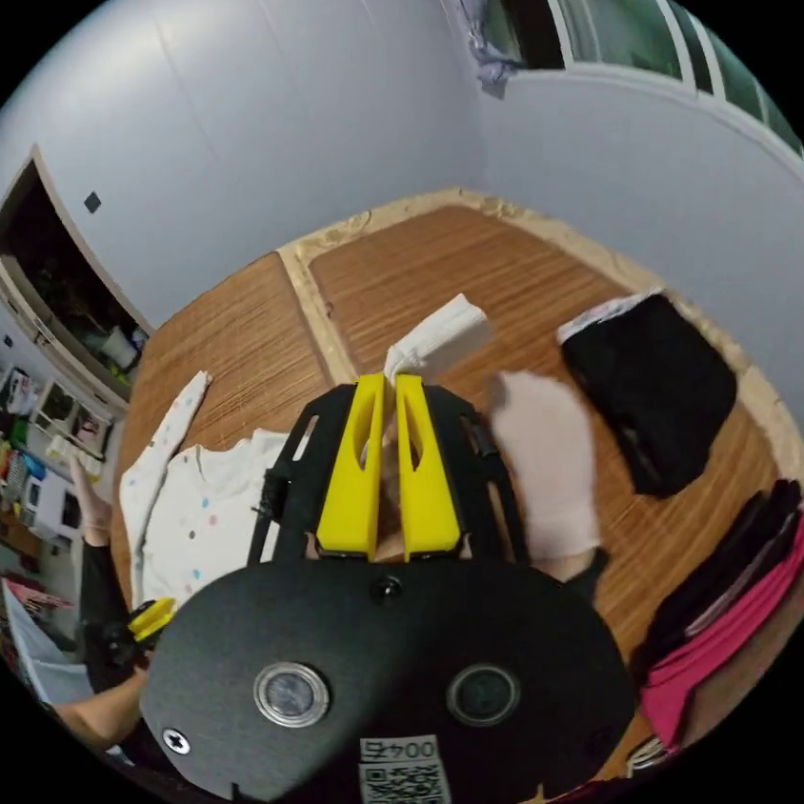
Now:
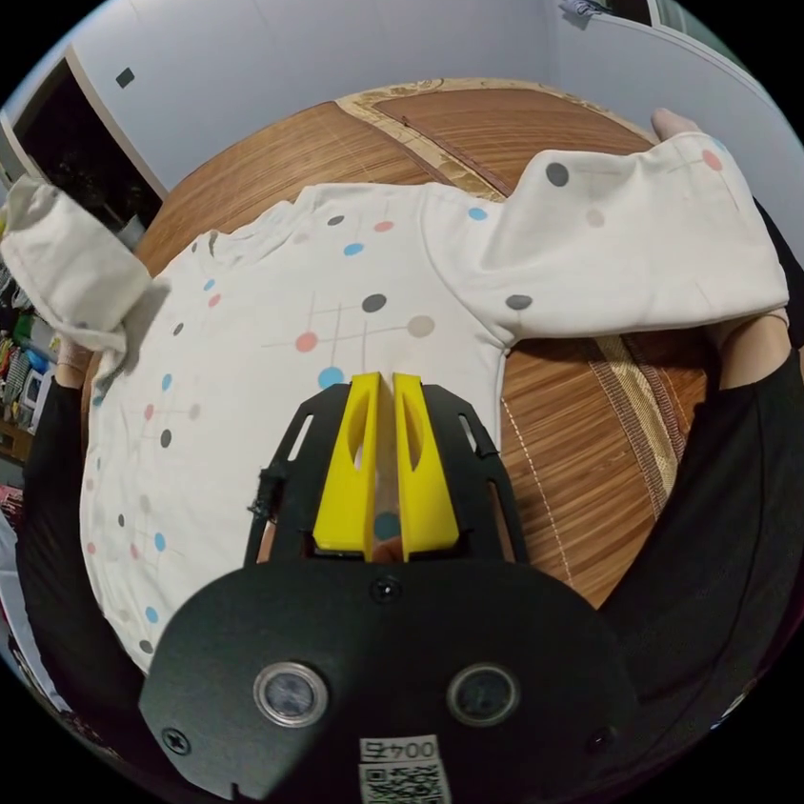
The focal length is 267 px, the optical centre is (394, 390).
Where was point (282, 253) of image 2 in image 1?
[249, 493]
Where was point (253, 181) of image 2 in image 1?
[216, 378]
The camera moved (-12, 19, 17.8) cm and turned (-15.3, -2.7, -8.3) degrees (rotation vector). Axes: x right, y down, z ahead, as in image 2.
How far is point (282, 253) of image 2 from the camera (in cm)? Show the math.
Same point in image 1: (249, 493)
Lens distortion: too large to triangulate
Estimated depth ~ 27.7 cm
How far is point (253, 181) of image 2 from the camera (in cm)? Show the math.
Same point in image 1: (216, 378)
Lens distortion: too large to triangulate
Estimated depth ~ 43.0 cm
